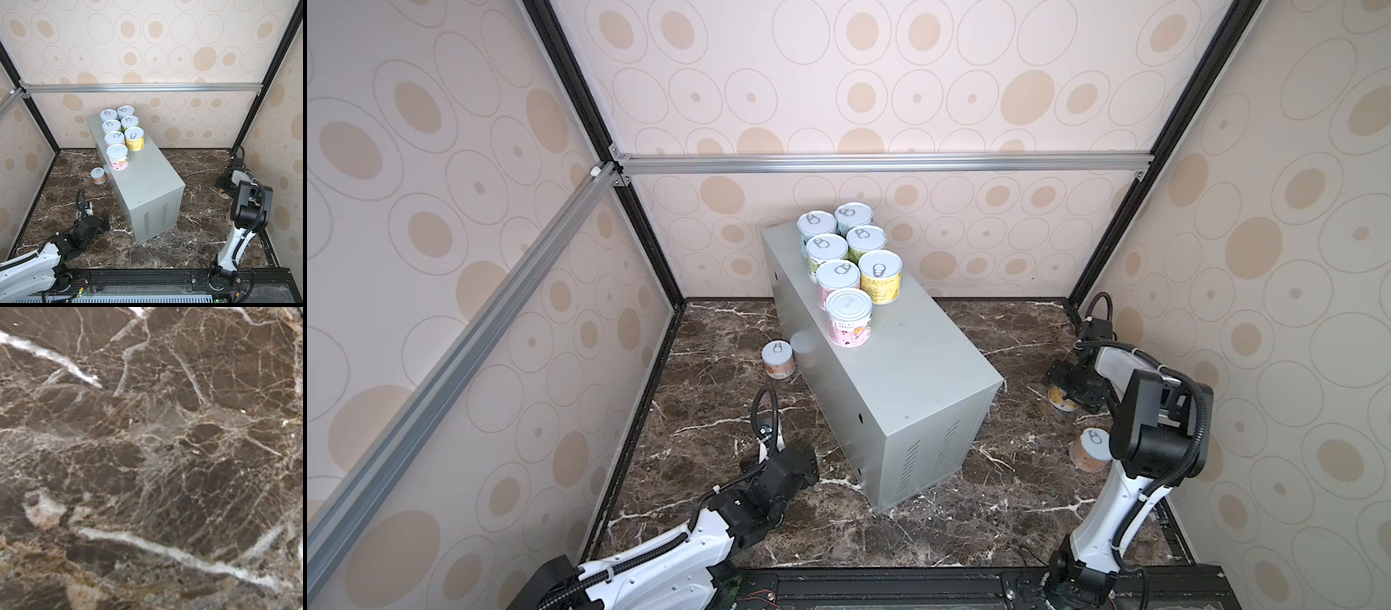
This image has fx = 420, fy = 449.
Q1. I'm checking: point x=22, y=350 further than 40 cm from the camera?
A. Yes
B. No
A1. B

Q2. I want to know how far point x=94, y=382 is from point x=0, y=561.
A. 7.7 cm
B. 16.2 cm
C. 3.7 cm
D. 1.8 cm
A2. A

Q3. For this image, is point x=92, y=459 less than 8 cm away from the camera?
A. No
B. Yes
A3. A

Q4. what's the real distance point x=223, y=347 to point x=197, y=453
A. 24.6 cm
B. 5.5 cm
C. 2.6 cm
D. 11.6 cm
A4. B

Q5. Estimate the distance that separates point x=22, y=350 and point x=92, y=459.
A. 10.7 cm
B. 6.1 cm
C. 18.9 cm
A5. B

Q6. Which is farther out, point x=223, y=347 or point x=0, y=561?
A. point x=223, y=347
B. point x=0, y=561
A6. A

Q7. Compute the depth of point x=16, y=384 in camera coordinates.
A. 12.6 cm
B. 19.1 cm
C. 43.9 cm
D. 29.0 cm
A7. B

